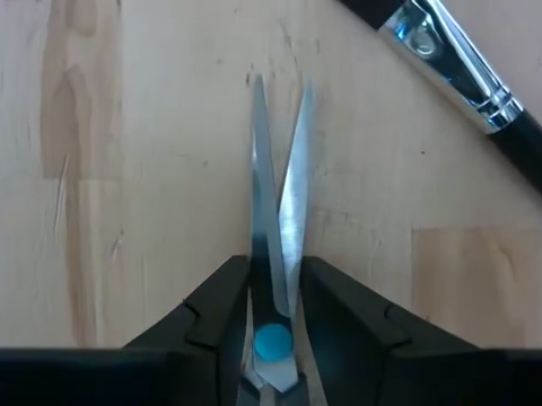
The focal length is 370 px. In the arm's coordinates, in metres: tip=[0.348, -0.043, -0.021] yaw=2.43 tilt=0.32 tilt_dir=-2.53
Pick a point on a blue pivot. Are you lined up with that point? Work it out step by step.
Blue pivot: pixel (273, 342)
Going straight down, the gripper lands at: (276, 270)
Gap right in the picture ≈ -0.003 m
Gap up in the picture ≈ -0.017 m
Picture right, in the arm's axes = (cos(yaw), sin(yaw)) = (cos(2.43), sin(2.43)) = (-0.757, 0.653)
Picture up, in the arm's axes = (-sin(yaw), cos(yaw)) = (-0.653, -0.757)
Move = gap right × picture right + gap up × picture up = -0.003 × (-0.757, 0.653) + (-0.017) × (-0.653, -0.757) = (0.013, 0.011) m
New position = tip + move = (0.348, -0.043) + (0.013, 0.011) = (0.361, -0.032) m
Distance to move = √(0.013² + 0.011²) = 0.017 m
Lined up (within 0.02 m)? 0.017 < 0.02, so yes
